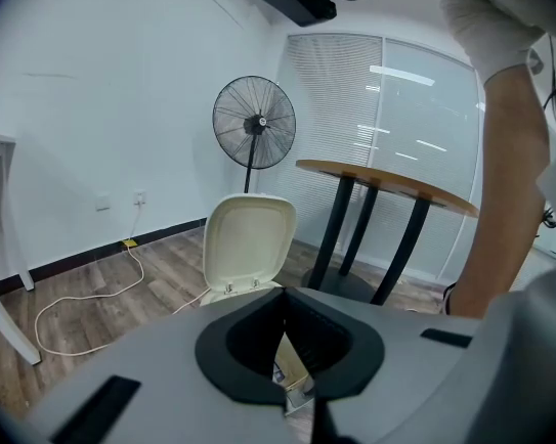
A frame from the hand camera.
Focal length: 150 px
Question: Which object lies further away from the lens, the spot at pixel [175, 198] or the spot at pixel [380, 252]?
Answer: spot at pixel [380, 252]

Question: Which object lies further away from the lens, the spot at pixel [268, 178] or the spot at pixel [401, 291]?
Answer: spot at pixel [268, 178]

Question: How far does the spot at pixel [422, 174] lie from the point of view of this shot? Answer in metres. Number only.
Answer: 1.11

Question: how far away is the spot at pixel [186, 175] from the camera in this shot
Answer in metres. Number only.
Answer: 1.25

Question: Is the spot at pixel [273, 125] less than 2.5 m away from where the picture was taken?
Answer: Yes

